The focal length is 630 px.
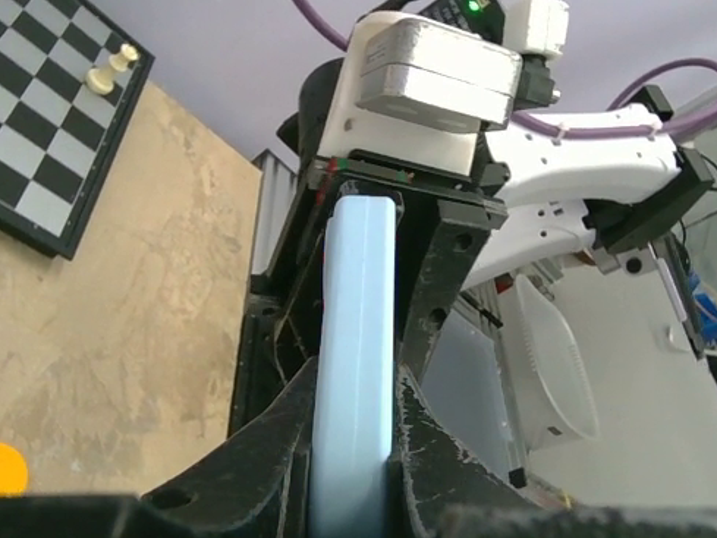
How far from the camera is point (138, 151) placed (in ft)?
2.123

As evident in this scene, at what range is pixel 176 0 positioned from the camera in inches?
27.09

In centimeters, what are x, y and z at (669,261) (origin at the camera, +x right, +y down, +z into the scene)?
(36.8, -0.9, 72.3)

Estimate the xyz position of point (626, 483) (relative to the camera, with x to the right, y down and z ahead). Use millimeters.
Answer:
(1039, 828, 2371)

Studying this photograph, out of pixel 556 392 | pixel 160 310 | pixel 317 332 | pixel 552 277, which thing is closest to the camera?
pixel 317 332

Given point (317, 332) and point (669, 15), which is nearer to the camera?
point (317, 332)

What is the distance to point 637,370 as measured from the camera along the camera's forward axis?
2.577 m

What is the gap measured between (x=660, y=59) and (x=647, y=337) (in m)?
2.157

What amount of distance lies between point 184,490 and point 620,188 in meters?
0.452

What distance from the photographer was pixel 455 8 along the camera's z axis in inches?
10.30

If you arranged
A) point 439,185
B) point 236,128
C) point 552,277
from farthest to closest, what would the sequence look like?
point 552,277 → point 236,128 → point 439,185

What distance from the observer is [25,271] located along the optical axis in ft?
1.585

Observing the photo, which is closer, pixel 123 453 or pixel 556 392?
pixel 123 453

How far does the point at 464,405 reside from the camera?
0.919 m

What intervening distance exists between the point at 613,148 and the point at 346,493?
406mm

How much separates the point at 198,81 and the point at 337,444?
73.2cm

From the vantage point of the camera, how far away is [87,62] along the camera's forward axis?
0.619 m

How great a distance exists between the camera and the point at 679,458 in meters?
2.288

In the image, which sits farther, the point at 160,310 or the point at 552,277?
the point at 552,277

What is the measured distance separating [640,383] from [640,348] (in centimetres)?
16.4

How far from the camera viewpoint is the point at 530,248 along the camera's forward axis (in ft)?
1.746

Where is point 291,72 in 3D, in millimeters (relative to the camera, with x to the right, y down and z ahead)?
(-79, -233, 751)

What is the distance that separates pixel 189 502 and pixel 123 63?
0.597m
